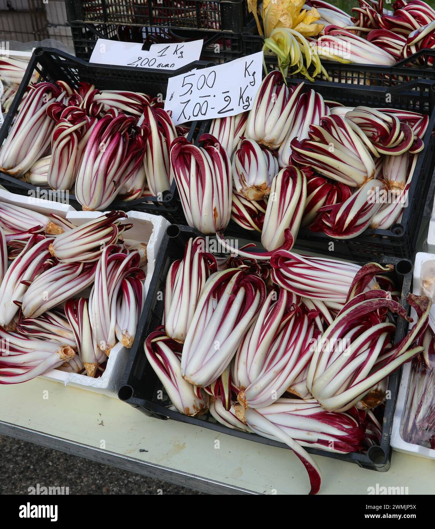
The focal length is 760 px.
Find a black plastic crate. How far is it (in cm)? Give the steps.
Pixel: (149, 382)
Endpoints: (139, 337), (395, 397)
Span in pixels = √((395 − 139)² + (397 − 337)²) = 263 px
Real span ≈ 39.9 cm
Distance = focal length × real span / span in pixels = 760 × 39.9 / 263 = 115.3 cm
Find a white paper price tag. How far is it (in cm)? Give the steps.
Pixel: (146, 58)
Endpoints: (91, 54), (199, 54)
Span in pixels = 199 − 91 = 108 px
Real span ≈ 21.3 cm
Distance = focal length × real span / span in pixels = 760 × 21.3 / 108 = 149.9 cm
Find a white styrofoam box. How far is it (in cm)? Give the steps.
Pixel: (119, 352)
Endpoints: (92, 391), (140, 211)
Span in pixels = √((140 − 92)² + (391 − 211)²) = 186 px
Real span ≈ 29.6 cm
Distance = focal length × real span / span in pixels = 760 × 29.6 / 186 = 120.9 cm
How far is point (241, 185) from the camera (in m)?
1.267
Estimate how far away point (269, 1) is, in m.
1.413
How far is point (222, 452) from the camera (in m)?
1.154
